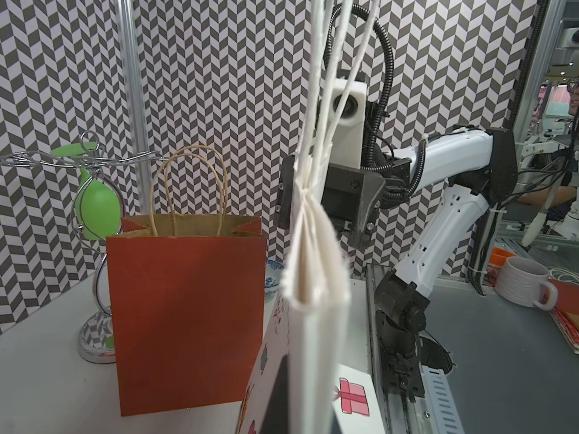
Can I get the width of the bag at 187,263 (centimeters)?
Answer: Approximately 20.3 cm
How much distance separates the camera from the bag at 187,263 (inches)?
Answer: Approximately 15.0 in
